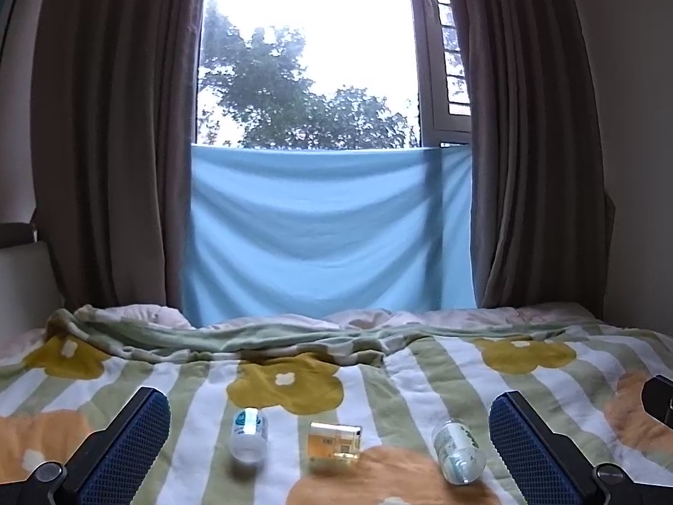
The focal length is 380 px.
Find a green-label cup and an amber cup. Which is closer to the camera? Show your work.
Green-label cup: at (457, 452), depth ~ 45.8 cm
Amber cup: at (335, 447), depth ~ 53.6 cm
Comparison: 45.8 < 53.6
Closer to the camera: green-label cup
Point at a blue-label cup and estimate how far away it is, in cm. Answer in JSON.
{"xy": [249, 434], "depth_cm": 54.0}
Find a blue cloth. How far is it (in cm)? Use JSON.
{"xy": [332, 232], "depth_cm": 136.1}
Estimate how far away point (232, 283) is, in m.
1.350
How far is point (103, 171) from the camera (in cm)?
103.7
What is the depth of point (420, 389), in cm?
74.8
